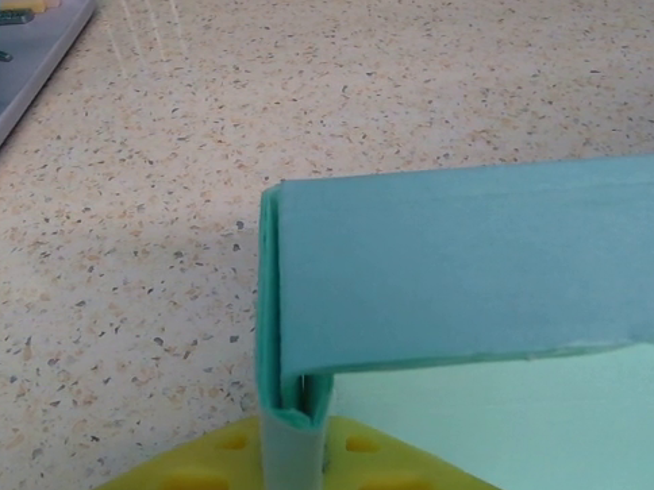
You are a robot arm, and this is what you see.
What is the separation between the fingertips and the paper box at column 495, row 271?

~5.3cm

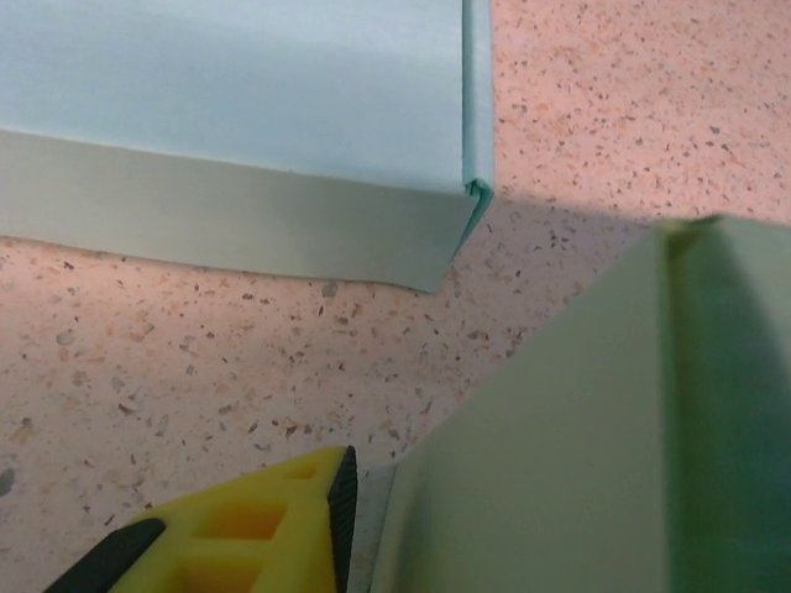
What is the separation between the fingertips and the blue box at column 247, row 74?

~9.3cm

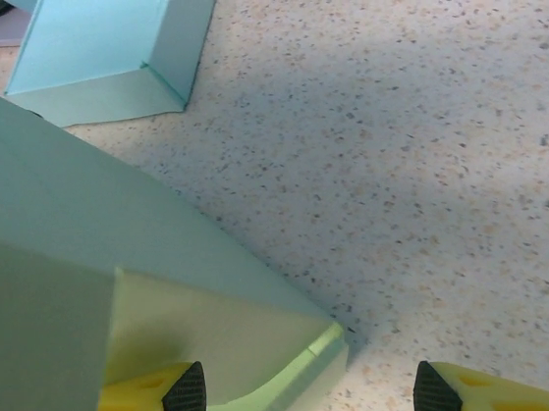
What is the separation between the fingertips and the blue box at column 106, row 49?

~27.0cm

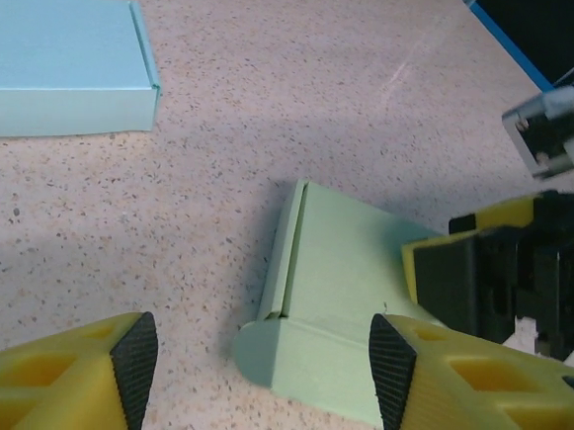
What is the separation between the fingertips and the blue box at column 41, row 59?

~24.7cm

